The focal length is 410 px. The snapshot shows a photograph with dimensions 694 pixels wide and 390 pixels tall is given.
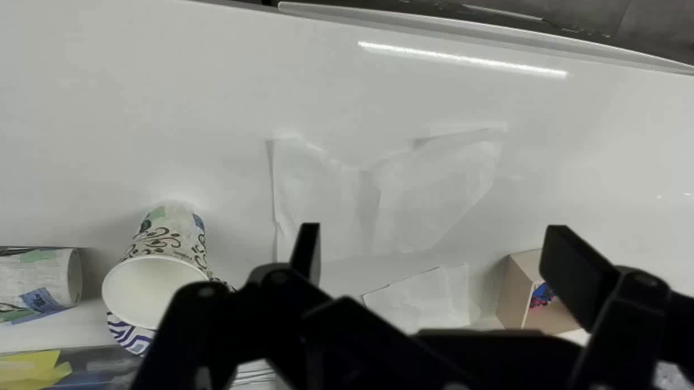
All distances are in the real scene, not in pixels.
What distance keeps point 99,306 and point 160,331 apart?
19.78 inches

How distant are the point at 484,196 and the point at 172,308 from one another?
0.497 meters

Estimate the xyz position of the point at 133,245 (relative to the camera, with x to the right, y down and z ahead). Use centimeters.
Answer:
(-20.0, 4.8, 39.0)

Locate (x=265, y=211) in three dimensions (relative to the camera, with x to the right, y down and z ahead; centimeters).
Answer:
(-9.5, 1.9, 48.6)

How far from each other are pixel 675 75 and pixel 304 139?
46.7 cm

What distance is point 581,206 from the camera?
593mm

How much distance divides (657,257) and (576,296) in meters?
0.724

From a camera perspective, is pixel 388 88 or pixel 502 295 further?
pixel 502 295

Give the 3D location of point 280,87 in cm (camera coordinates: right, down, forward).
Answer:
(-6.7, -10.8, 41.6)

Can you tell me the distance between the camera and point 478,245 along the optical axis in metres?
0.590

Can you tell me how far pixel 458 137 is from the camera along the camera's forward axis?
48.9 cm

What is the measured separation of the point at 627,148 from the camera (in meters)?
0.556

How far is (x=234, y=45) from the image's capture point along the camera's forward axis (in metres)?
0.388

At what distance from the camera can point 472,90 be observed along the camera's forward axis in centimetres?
46.3

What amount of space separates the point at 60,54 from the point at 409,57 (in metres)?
0.322

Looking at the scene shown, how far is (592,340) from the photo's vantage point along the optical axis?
8.3 cm

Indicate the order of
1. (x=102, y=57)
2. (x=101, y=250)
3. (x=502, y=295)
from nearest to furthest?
(x=102, y=57) < (x=101, y=250) < (x=502, y=295)

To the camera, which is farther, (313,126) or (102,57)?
(313,126)

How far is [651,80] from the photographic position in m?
0.508

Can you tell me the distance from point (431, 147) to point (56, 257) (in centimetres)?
41.9

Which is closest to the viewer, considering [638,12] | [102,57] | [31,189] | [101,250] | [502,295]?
[102,57]

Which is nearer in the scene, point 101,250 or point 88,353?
point 101,250

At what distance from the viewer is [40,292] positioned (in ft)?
1.346
